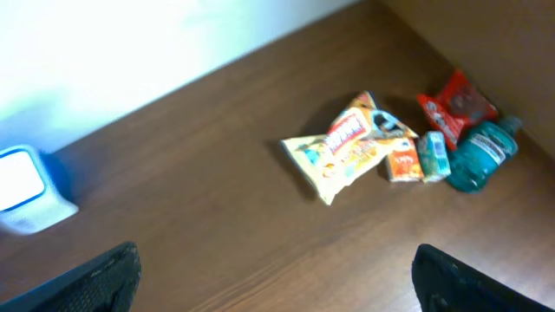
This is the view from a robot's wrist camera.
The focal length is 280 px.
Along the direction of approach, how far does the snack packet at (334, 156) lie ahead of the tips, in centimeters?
Around 36.4cm forward.

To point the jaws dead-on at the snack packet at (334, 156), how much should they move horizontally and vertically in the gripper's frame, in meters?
Move the gripper 0.098m to the right and 0.130m down.

